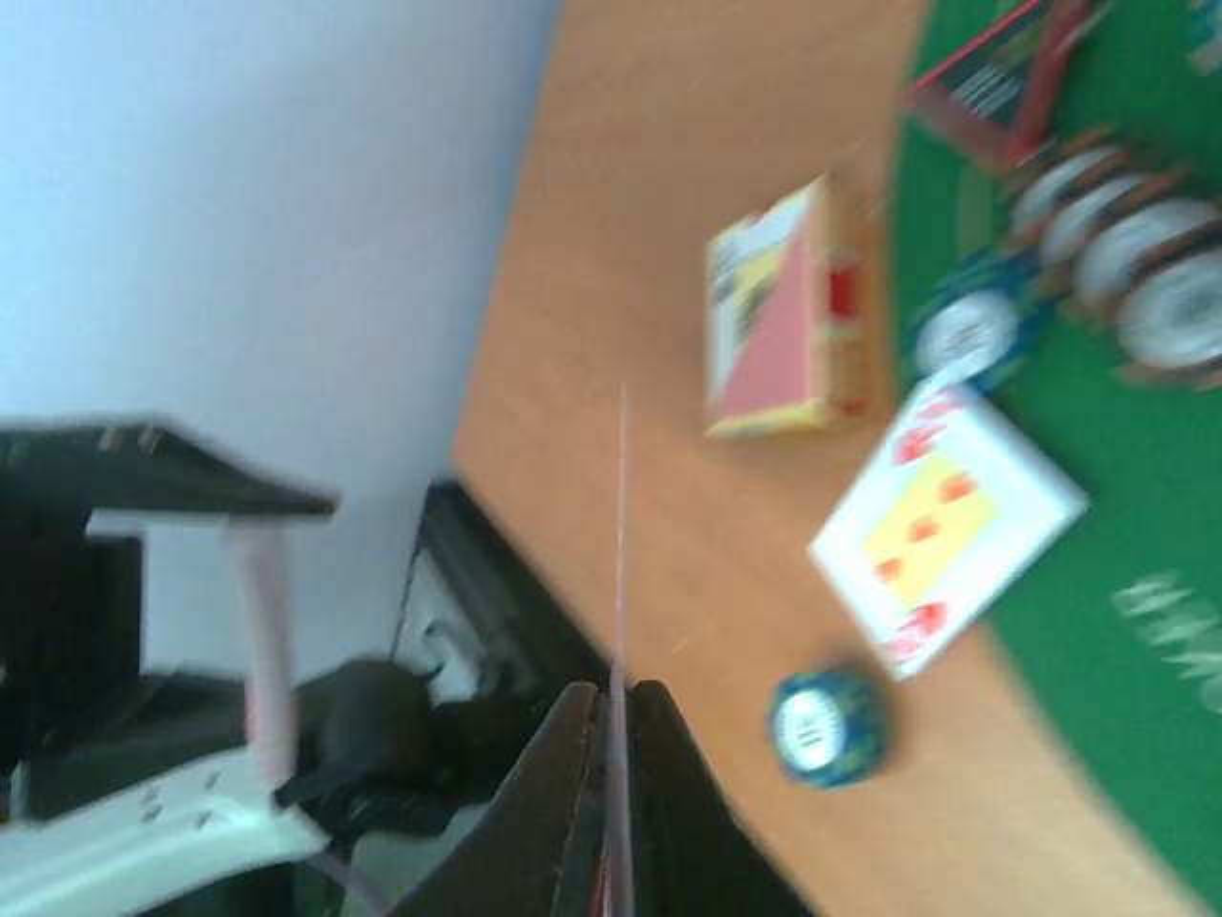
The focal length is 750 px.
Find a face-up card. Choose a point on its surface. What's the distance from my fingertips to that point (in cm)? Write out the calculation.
Where the fingertips would meet: at (620, 722), depth: about 9.5 cm
Face-up card: at (957, 501), depth: about 24.0 cm
Ahead = object depth - fingertip depth = 24.0 - 9.5 = 14.5 cm
Right of the fingertips: about 11.0 cm
Down from the fingertips: about -2.0 cm
Distance = sqrt(ahead^2 + right^2 + down^2) = sqrt(14.5^2 + 11.0^2 + (-2.0)^2) = 18.3 cm
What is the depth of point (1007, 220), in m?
0.23
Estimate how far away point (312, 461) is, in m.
0.64
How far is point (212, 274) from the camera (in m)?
0.55
